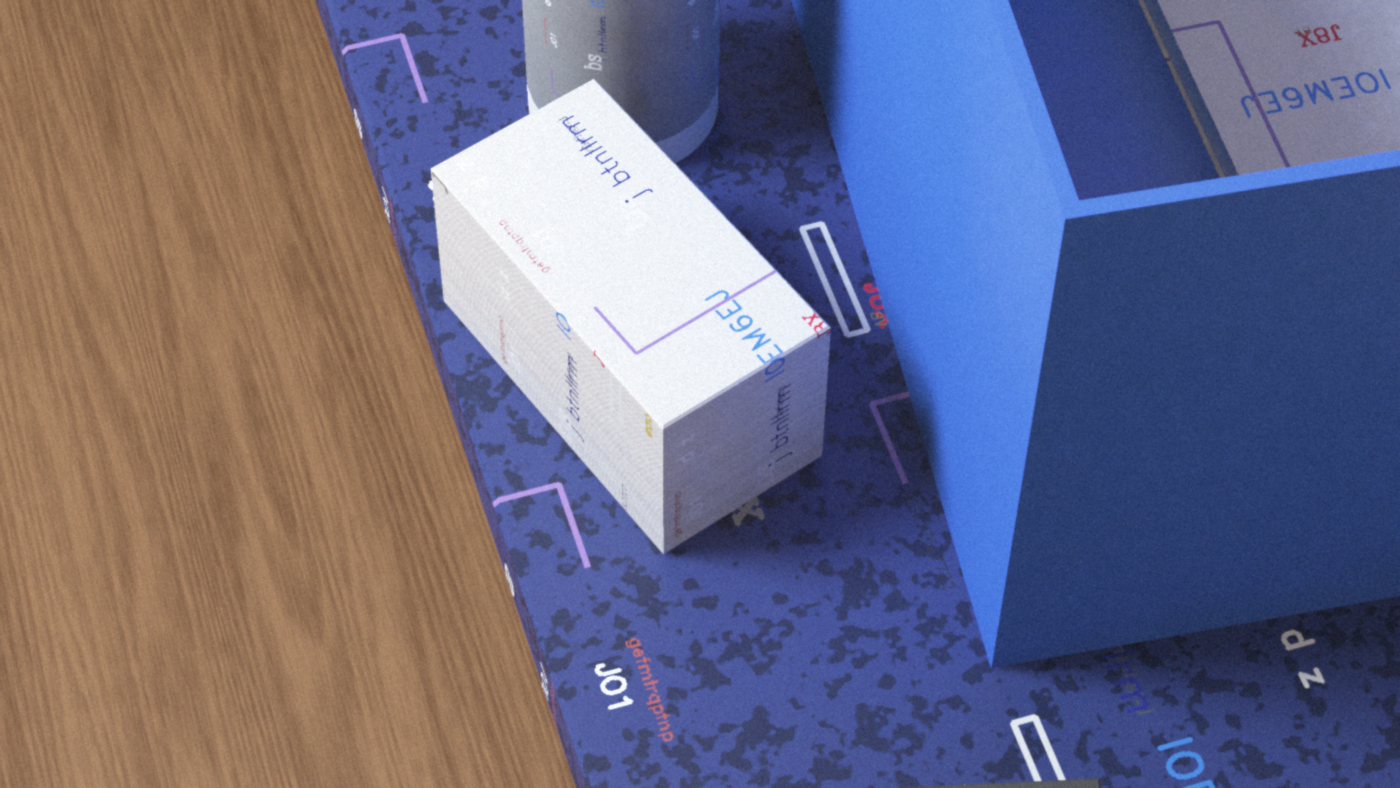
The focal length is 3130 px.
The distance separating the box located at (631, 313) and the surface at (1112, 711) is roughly 0.19 metres.
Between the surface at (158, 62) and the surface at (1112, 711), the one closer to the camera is the surface at (1112, 711).
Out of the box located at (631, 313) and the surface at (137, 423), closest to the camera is the box located at (631, 313).
